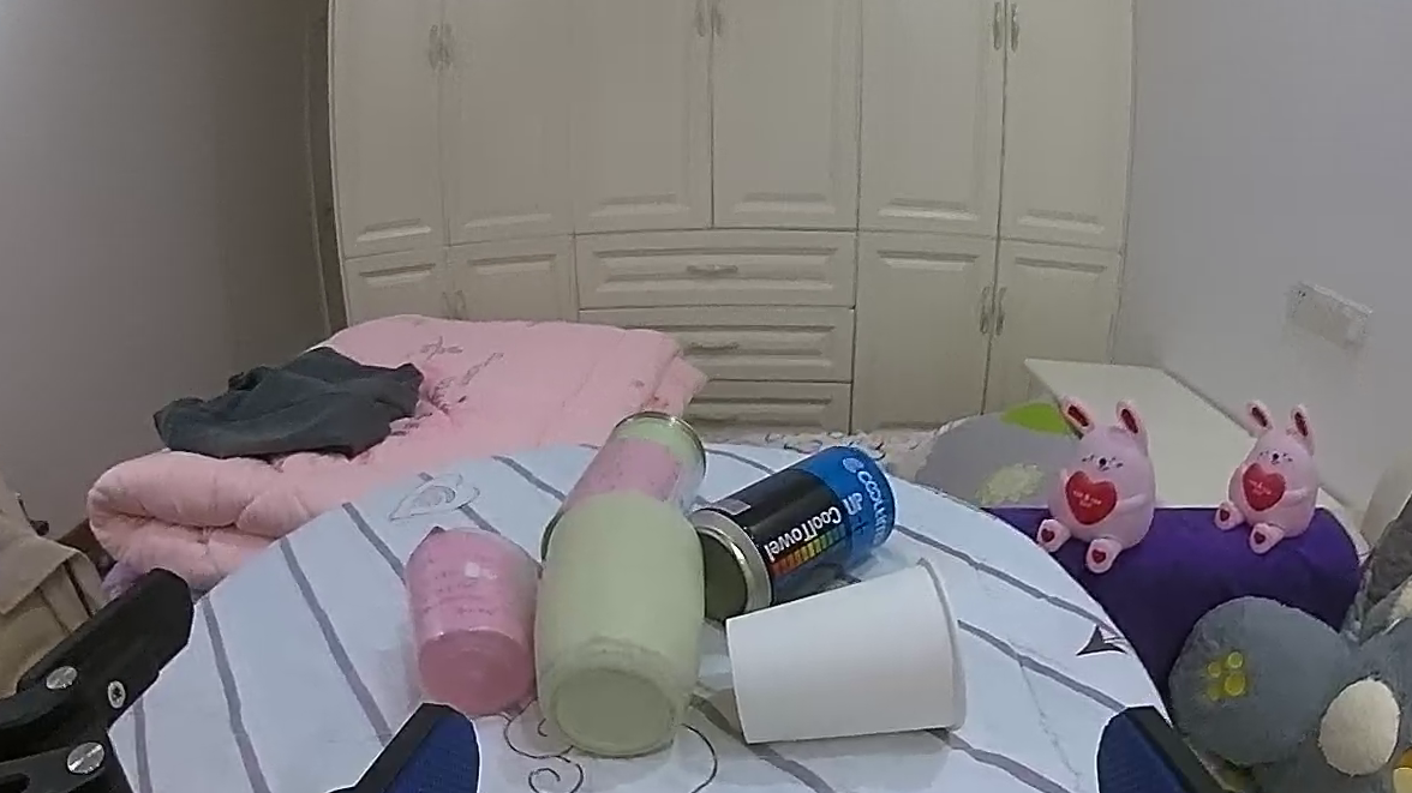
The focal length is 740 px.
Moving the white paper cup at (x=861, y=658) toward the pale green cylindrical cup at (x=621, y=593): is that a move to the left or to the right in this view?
Left
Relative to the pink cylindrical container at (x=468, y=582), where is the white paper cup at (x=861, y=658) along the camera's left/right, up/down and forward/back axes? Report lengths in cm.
16.9 centimeters to the right, then 2.2 centimeters down, then 3.7 centimeters back
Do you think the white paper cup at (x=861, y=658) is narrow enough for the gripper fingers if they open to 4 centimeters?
No
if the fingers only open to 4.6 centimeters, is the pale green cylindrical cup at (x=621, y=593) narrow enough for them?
No
